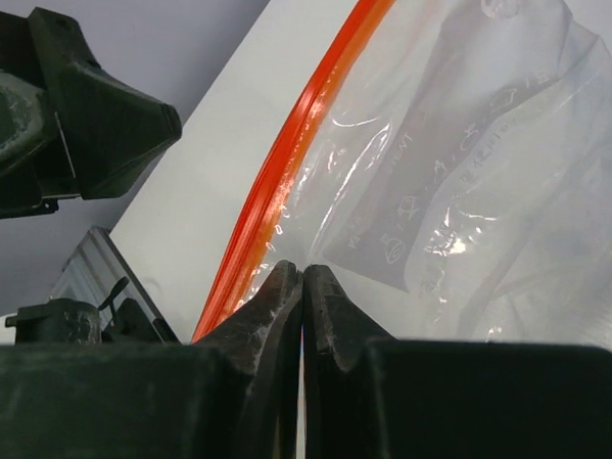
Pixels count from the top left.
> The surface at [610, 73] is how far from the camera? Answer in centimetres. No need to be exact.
34 cm
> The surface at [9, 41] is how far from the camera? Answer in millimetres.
211 mm
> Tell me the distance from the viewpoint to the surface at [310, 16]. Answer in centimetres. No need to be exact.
59 cm
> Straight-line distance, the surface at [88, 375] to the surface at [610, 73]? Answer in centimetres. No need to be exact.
42 cm
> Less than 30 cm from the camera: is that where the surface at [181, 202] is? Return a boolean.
False
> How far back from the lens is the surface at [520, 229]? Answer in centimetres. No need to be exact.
32 cm
